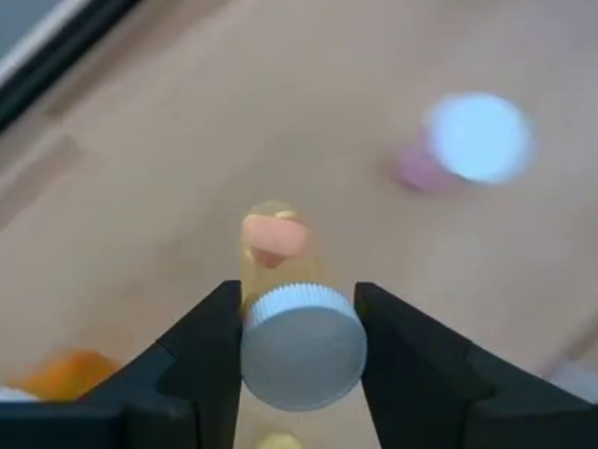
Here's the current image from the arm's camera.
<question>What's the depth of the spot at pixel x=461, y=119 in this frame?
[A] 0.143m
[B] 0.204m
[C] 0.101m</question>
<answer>A</answer>
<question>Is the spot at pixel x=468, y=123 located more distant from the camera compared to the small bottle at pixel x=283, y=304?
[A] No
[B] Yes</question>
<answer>B</answer>
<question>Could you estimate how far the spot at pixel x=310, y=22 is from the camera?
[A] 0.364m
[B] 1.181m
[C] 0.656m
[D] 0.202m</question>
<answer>D</answer>
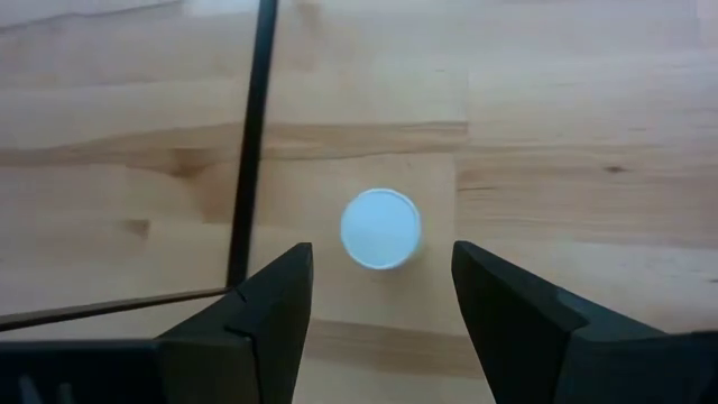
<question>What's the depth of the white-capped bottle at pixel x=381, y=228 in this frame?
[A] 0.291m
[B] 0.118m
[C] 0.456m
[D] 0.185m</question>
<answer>B</answer>
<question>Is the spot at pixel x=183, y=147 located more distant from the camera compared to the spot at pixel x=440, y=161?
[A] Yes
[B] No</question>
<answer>A</answer>
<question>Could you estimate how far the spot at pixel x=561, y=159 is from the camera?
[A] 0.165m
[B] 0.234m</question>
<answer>A</answer>
